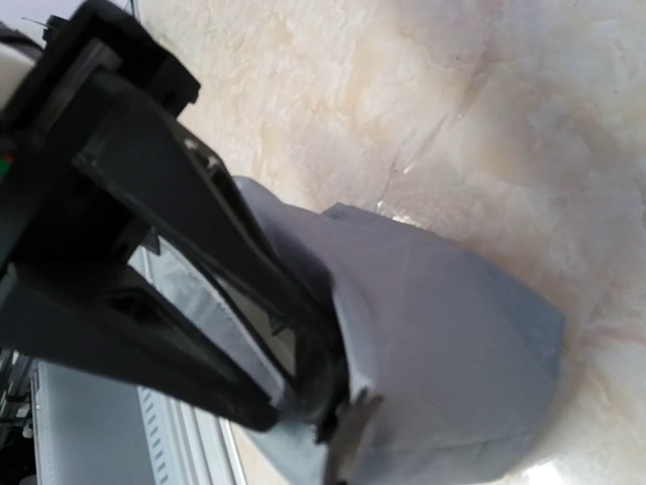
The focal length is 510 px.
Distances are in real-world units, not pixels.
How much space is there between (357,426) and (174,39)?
54.7 cm

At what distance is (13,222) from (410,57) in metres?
0.222

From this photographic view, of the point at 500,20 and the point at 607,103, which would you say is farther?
the point at 500,20

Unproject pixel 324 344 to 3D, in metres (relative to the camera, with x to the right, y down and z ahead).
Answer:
(0.002, 0.025, 0.126)

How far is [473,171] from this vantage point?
0.745 feet

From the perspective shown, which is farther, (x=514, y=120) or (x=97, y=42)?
(x=514, y=120)

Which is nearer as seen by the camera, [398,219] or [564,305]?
[564,305]

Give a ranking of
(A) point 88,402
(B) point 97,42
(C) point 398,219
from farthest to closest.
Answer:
(A) point 88,402 > (C) point 398,219 > (B) point 97,42

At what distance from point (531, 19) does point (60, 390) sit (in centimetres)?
72.2

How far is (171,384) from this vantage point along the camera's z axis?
0.396 ft

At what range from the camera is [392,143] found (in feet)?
0.883

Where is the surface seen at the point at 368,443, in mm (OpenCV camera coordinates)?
(12, 45, 113)

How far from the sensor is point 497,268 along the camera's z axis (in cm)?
20.5

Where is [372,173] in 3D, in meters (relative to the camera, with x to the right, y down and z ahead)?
(0.030, -0.038, 0.276)

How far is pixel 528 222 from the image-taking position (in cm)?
20.3

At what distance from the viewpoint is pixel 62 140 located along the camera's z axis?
0.361 ft

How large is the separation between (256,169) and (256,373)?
0.242 metres

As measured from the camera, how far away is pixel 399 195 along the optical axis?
260mm

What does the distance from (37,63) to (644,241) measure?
197mm

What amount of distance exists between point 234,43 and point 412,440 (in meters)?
0.394

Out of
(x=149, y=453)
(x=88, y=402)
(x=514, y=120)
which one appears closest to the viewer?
(x=514, y=120)

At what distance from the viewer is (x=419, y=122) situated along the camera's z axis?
257 millimetres

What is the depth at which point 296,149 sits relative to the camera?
0.333 meters
